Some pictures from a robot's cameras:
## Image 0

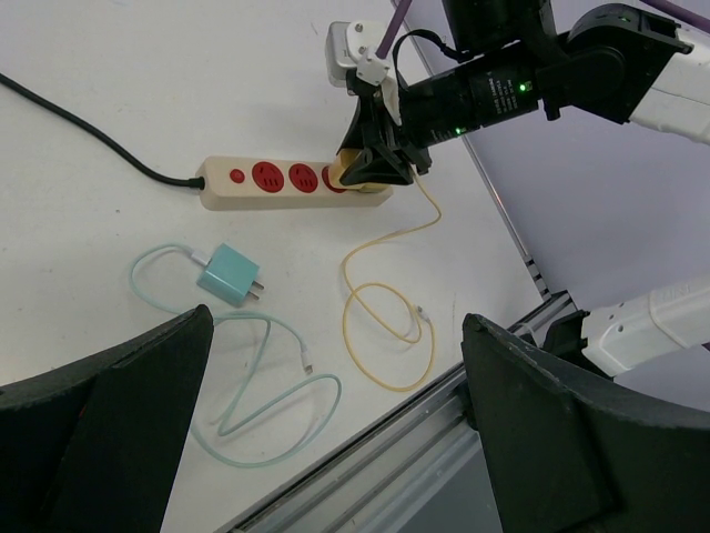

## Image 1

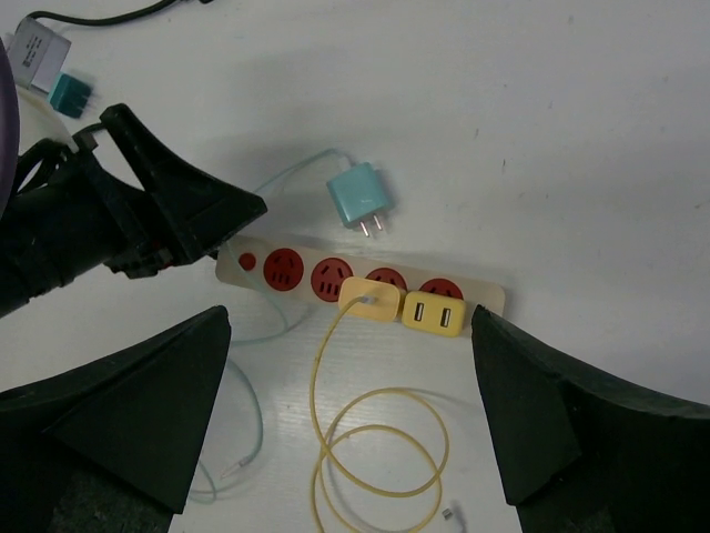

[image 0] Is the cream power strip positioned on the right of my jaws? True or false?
False.
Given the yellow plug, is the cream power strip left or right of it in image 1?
left
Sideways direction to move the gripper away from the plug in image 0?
right
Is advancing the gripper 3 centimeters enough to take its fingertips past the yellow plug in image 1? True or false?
False.
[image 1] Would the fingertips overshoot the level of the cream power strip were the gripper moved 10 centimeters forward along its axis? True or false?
False.
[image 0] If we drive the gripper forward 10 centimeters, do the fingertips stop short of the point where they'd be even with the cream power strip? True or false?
True.
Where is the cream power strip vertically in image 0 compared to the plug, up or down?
up
